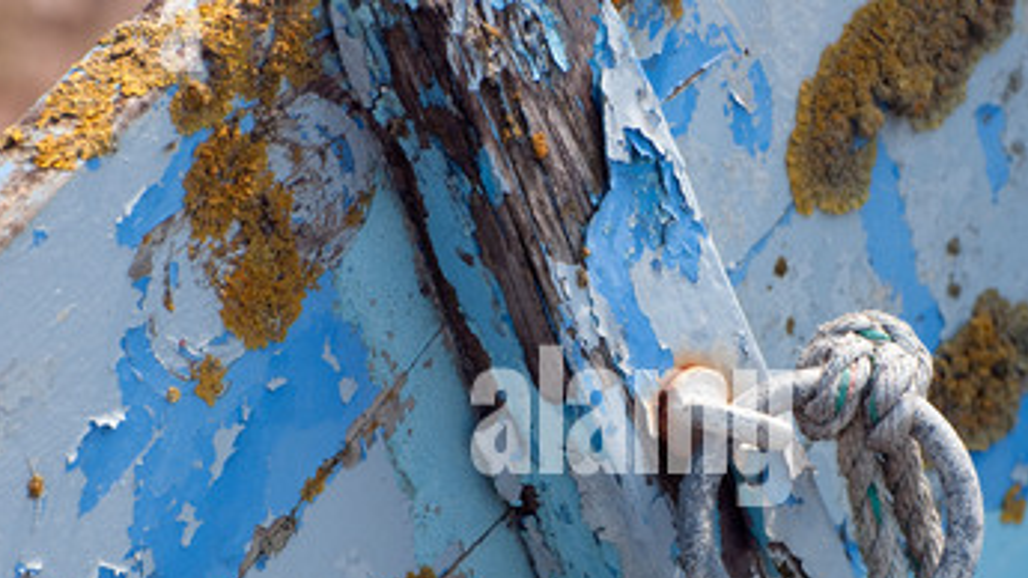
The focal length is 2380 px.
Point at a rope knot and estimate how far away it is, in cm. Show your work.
Pixel: (865, 379)
Edge pixels: (826, 439), (901, 320)
Size in pixels = sqrt((901 - 826)**2 + (439 - 320)**2) = 141 px
Physical size ~ 4.2 cm
Depth = focal length * physical size / size in pixels = 2380 * 4.2 / 141 = 70.9 cm
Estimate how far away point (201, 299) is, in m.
0.693
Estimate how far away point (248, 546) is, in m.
0.718
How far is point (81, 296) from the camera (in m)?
0.668
